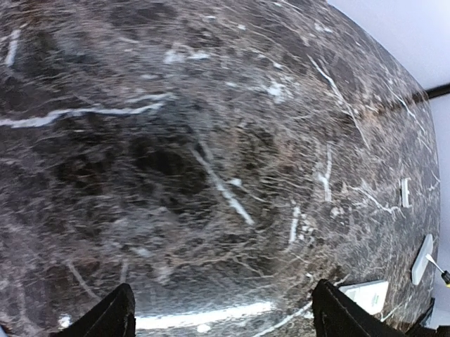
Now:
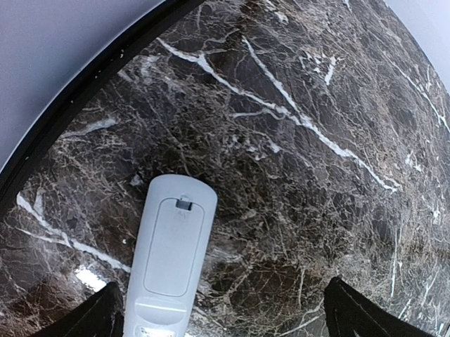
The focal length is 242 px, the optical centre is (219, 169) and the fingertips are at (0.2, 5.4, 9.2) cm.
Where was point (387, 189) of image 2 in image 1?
[141, 113]
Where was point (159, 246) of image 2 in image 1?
out of view
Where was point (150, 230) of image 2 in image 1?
out of view
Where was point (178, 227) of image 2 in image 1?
out of view
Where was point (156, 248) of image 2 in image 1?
out of view
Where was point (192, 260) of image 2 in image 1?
out of view
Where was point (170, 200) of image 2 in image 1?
out of view
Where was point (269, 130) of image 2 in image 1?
out of view
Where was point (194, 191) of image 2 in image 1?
out of view
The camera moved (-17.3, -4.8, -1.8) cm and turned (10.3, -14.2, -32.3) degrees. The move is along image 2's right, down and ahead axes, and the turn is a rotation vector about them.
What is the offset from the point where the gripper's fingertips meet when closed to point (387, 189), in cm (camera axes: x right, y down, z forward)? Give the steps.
Same point in image 1: (141, 113)
Lens distortion: too large to triangulate
Depth ≈ 21.5 cm
Right of the camera ≈ 18.0 cm
Down from the camera ≈ 2.2 cm
From the fingertips = (right, down, depth) - fingertips = (18.0, 2.2, 21.5) - (0.2, 5.4, 9.2) = (17.8, -3.2, 12.3) cm
Between the fingers? no
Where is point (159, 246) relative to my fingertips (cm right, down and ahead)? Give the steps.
Same point in image 1: out of view, so can't triangulate
Depth ≈ 13.5 cm
Right of the camera ≈ -3.5 cm
Down from the camera ≈ 4.6 cm
From the fingertips = (right, down, depth) - fingertips = (-3.5, 4.6, 13.5) - (0.2, 5.4, 9.2) = (-3.7, -0.8, 4.3) cm
Between the fingers? no
